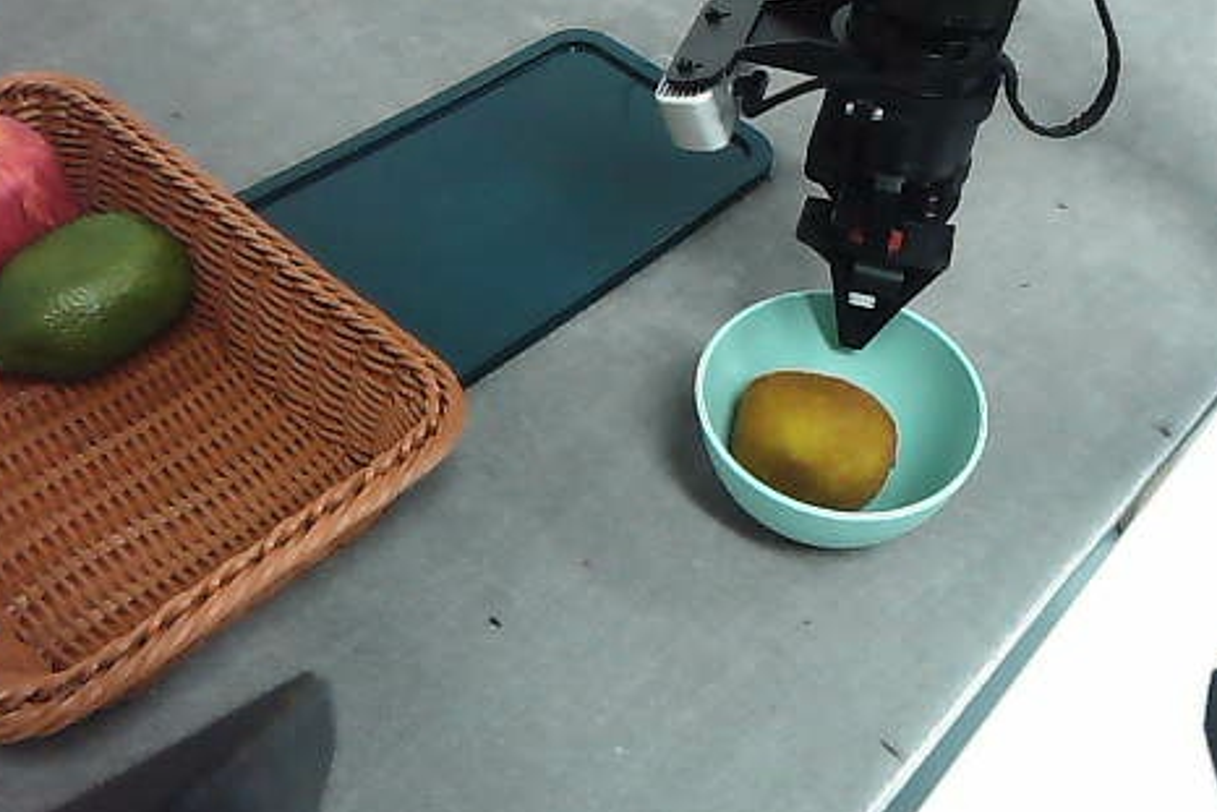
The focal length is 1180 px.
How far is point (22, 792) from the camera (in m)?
0.395
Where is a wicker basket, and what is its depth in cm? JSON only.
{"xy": [113, 515], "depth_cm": 45.5}
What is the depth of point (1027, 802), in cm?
43.9
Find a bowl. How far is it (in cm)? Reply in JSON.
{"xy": [915, 366], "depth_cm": 52.0}
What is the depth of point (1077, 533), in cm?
51.9
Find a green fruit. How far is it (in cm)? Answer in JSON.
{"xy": [95, 288], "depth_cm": 46.5}
